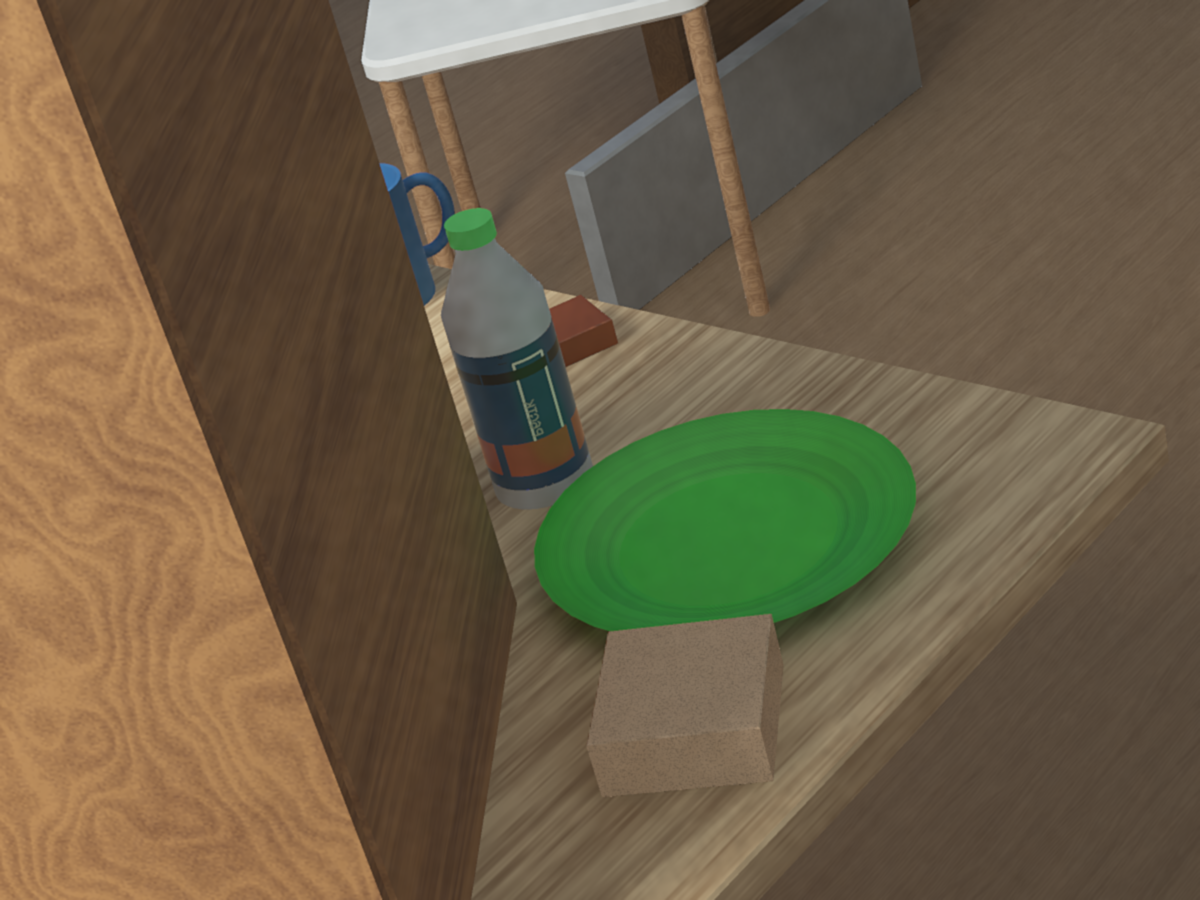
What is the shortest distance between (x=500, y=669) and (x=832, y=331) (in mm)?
1649

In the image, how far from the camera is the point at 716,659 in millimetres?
1238

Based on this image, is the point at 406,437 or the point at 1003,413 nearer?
the point at 406,437

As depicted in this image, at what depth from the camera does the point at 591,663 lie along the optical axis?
52.17 inches

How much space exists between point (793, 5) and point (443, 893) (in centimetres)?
254.7

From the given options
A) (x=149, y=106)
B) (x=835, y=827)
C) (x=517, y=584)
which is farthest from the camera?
(x=835, y=827)

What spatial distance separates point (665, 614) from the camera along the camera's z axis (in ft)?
4.368

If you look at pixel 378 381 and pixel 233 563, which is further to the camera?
pixel 378 381

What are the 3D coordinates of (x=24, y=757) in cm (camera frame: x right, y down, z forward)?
(-25.4, 13.6, 100.9)

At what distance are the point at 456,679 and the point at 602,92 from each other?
2.598 meters

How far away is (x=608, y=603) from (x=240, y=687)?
40.3 cm

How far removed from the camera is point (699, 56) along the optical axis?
279.3 centimetres

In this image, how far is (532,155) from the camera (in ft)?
11.736

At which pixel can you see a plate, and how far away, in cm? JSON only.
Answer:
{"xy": [725, 520], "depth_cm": 140.8}

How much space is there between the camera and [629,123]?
3.594m

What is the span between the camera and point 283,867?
103.6 centimetres

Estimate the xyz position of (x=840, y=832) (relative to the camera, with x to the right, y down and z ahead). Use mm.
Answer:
(225, 357, 2136)

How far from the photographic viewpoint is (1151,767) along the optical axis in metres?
2.112
